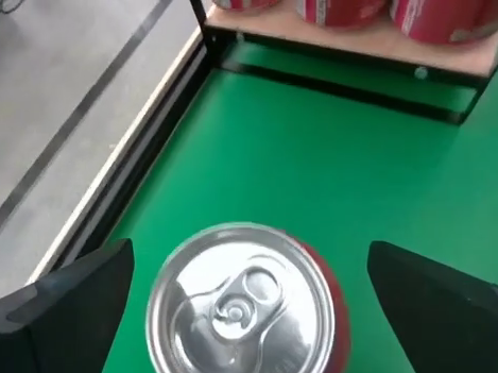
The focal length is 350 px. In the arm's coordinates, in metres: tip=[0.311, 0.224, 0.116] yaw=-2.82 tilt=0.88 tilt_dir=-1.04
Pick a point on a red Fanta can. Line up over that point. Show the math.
Red Fanta can: pixel (243, 308)
Going straight down, the gripper lands at: (264, 275)
Error right in the image ≈ -0.009 m
Error up in the image ≈ -0.012 m
Image right, in the arm's axes = (cos(yaw), sin(yaw)) = (cos(-2.82), sin(-2.82)) = (-0.949, -0.316)
Image up, in the arm's axes = (-sin(yaw), cos(yaw)) = (0.316, -0.949)
Move = error right · image right + error up · image up = -0.009 · (-0.949, -0.316) + (-0.012) · (0.316, -0.949) = (0.005, 0.014) m
Target = tip + move = (0.311, 0.224) + (0.005, 0.014) = (0.316, 0.238) m
Length of the move = √(0.005² + 0.014²) = 0.015 m
Already lined up (within 0.02 m)? 0.015 < 0.02, so yes
